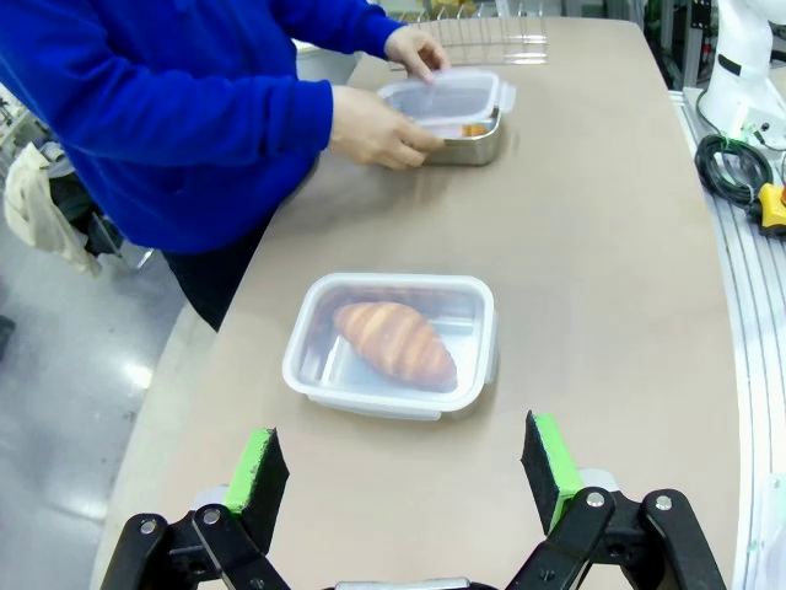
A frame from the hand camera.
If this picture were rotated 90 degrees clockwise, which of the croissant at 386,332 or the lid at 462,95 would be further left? the croissant
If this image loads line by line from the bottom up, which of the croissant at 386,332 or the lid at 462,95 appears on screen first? the croissant
